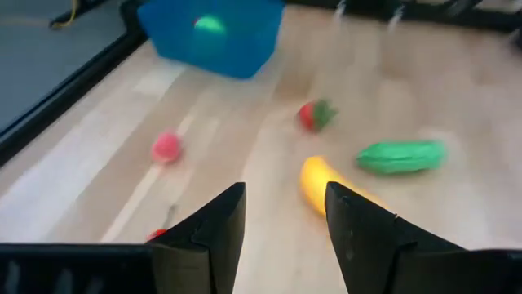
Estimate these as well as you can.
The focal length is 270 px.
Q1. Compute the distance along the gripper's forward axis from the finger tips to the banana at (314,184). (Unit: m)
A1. 0.118 meters in the pointing direction.

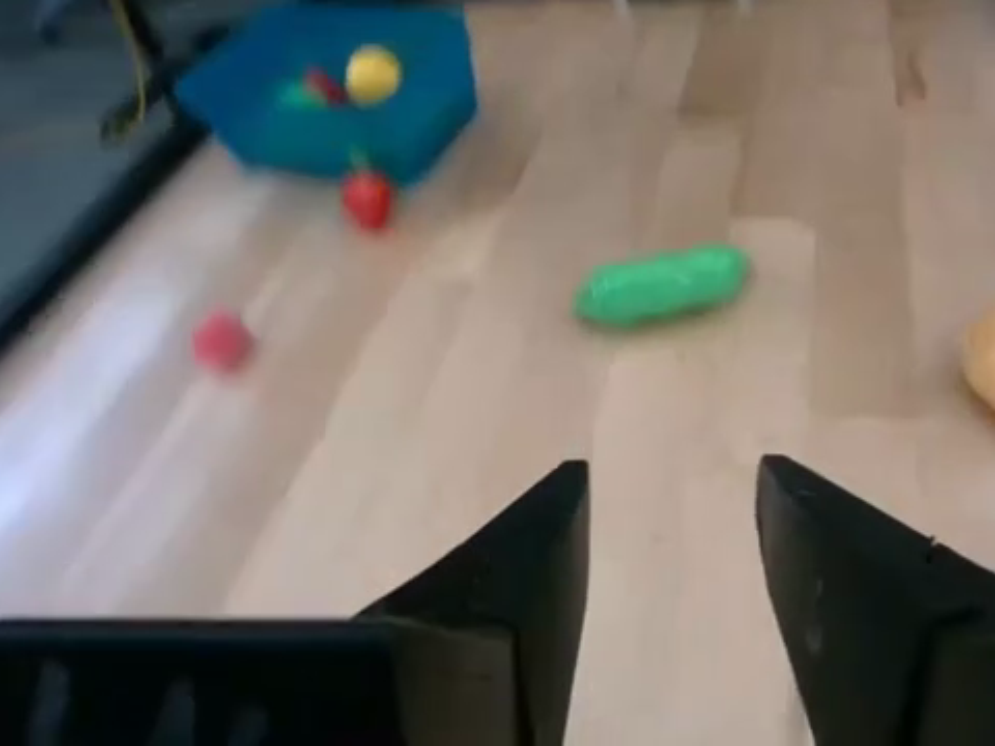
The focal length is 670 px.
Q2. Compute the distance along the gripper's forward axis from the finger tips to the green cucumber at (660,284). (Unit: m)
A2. 0.228 meters in the pointing direction.

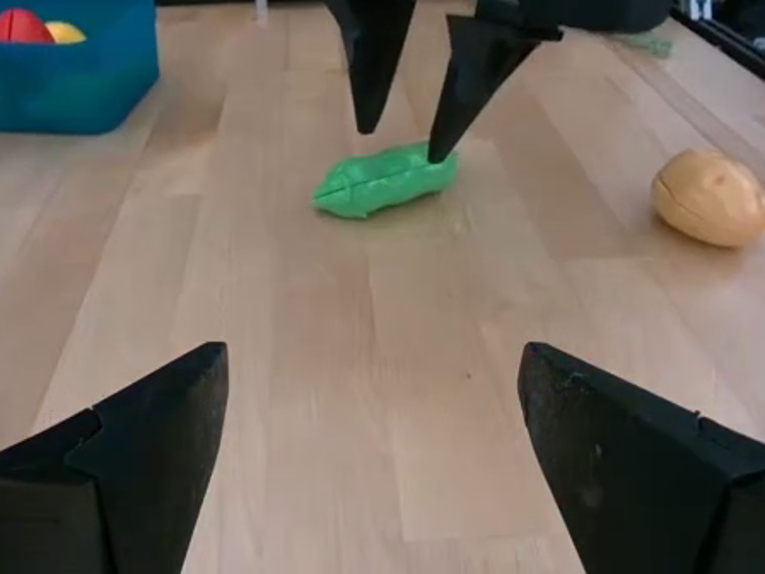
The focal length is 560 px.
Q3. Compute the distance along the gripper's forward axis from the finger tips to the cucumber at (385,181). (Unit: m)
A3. 0.200 meters in the pointing direction.

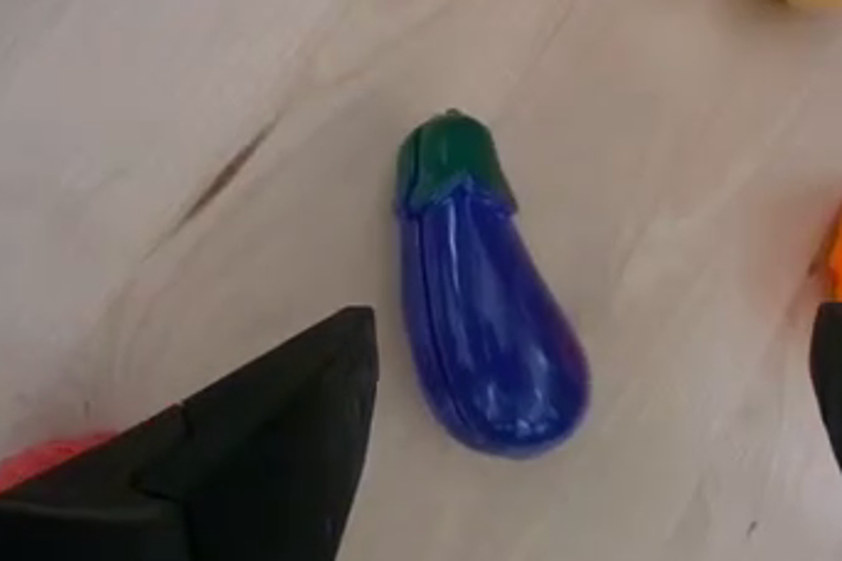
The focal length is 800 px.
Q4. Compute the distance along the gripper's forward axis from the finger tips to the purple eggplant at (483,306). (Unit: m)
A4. 0.038 meters in the pointing direction.

